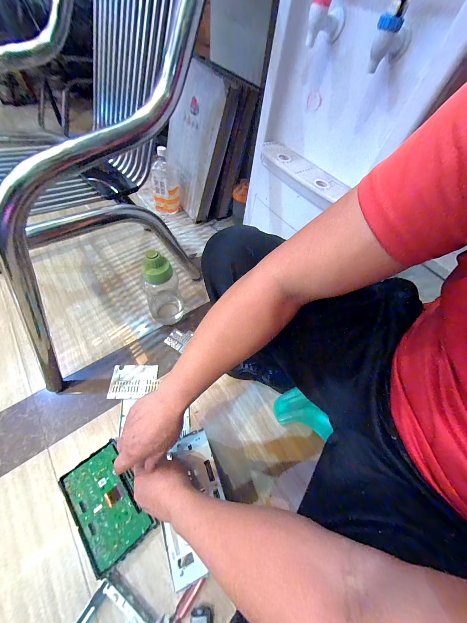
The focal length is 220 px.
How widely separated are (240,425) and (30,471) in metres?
0.51

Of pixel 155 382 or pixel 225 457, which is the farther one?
pixel 155 382

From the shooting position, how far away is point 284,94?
420mm

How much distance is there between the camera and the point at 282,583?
0.20m

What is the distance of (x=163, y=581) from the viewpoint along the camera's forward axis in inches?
18.45

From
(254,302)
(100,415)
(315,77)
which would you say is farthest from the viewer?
(100,415)

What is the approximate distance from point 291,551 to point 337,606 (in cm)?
4.6

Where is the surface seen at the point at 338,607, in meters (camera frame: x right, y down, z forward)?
(0.081, 0.227, 0.171)

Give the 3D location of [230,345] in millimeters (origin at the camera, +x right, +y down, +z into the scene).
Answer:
(-3, 43, 284)

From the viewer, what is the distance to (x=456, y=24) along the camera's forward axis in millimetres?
225

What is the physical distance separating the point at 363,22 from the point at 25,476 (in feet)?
3.54

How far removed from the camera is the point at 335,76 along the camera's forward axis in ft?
1.16

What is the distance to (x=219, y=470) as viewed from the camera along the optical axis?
547mm

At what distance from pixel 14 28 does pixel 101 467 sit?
3.910 ft

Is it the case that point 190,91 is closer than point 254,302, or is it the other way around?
point 254,302

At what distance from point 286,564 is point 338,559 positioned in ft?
0.16

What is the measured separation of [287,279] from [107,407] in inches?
24.18

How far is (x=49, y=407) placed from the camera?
59.8 cm

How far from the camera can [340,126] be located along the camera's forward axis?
38.4cm

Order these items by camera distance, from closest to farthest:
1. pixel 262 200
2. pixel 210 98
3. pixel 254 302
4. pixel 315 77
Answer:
pixel 254 302 → pixel 315 77 → pixel 262 200 → pixel 210 98

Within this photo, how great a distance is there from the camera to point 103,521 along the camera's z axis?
0.47m

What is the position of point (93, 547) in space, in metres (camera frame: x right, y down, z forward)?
(-0.280, 0.472, 0.446)

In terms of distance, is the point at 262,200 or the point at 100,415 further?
the point at 100,415
